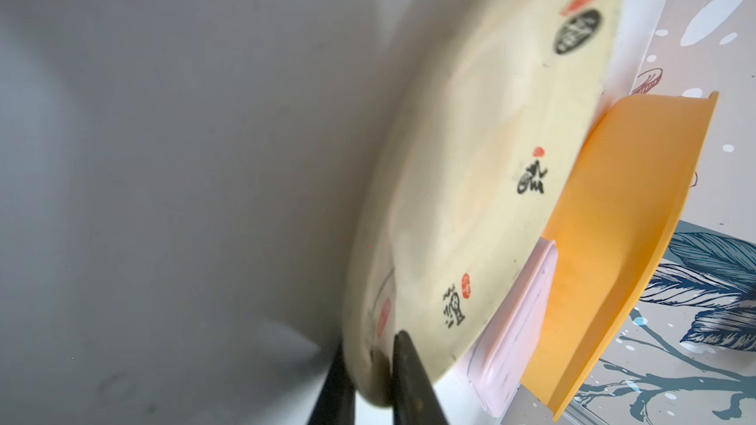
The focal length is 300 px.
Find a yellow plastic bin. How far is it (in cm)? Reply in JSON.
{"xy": [616, 215], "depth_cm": 20.3}
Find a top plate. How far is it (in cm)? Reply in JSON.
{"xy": [500, 105], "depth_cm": 9.4}
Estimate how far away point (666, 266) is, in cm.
52.2
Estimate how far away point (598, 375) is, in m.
0.743
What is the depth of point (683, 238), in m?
0.483
